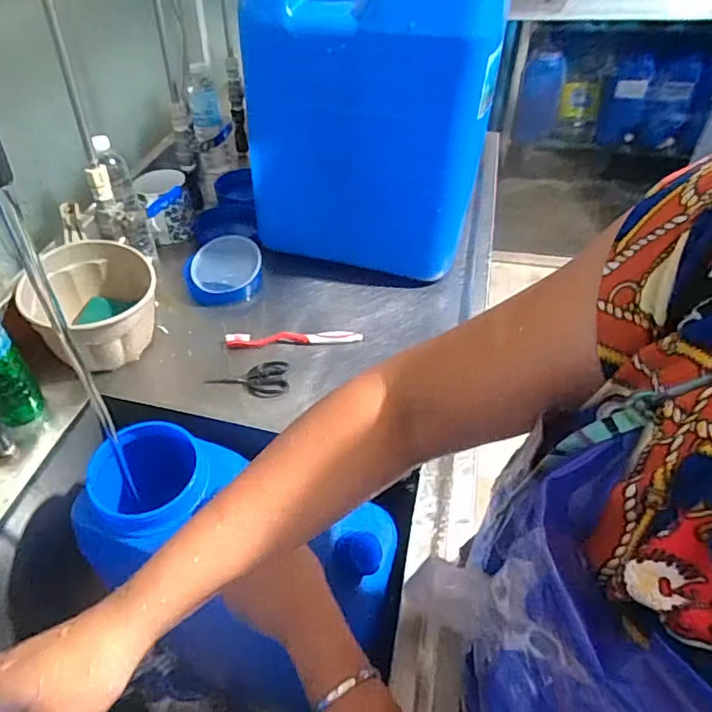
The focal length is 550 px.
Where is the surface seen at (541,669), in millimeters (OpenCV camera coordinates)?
(77, 133, 243)

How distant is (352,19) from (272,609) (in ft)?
2.09

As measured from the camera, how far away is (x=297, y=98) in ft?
2.30

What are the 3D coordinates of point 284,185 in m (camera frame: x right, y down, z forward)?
(-0.106, -0.248, 0.779)

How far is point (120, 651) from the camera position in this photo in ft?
1.00

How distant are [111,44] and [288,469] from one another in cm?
106.5

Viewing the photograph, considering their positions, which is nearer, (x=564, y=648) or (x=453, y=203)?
(x=564, y=648)

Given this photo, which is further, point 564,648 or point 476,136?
point 476,136

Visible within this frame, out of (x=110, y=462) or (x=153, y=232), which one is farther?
(x=153, y=232)

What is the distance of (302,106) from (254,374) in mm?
356

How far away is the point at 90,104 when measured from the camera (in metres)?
0.98

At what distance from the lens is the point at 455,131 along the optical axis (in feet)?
2.27

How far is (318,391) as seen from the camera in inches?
27.82

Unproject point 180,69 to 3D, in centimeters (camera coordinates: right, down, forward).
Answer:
(-35.5, -57.9, 105.8)

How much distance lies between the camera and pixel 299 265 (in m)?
0.87

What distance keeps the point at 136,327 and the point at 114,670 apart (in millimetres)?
456

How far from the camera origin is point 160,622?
316mm

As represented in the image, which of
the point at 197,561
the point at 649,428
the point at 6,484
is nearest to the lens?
the point at 649,428

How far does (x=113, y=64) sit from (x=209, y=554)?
3.499 feet

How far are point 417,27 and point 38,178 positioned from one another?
23.73 inches

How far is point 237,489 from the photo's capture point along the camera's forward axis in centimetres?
35.5

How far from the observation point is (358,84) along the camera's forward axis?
652 mm

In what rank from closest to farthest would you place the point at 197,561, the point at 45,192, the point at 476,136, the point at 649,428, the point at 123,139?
the point at 649,428 < the point at 197,561 < the point at 476,136 < the point at 45,192 < the point at 123,139
